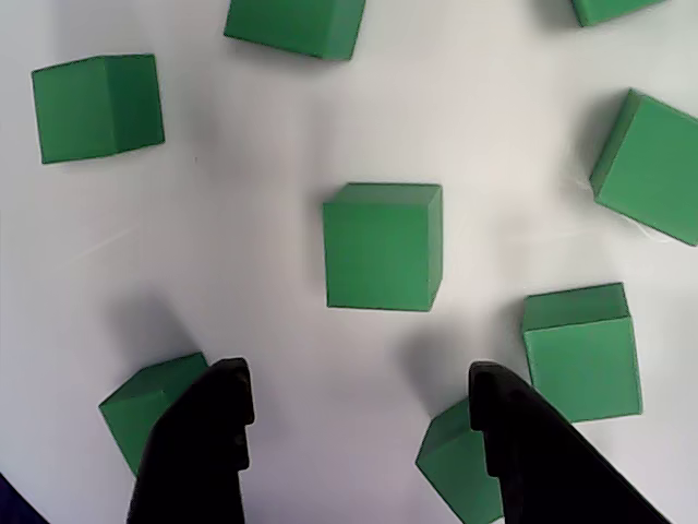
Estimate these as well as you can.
<question>distance from camera to pixel <206, 330>? Tell me briefly.</question>
<answer>It's roughly 15.2 cm from the lens.</answer>
<question>Camera-to-pixel <640, 259> range? Tell me briefly.</question>
<answer>That's 12.5 cm.</answer>
<question>How far off is pixel <623, 370> from whoever took this picture? Tell me briefly.</question>
<answer>Looks like 11.2 cm.</answer>
<question>What's the camera depth reading for pixel <407, 75>? Tell me briefly.</question>
<answer>It's about 12.6 cm away.</answer>
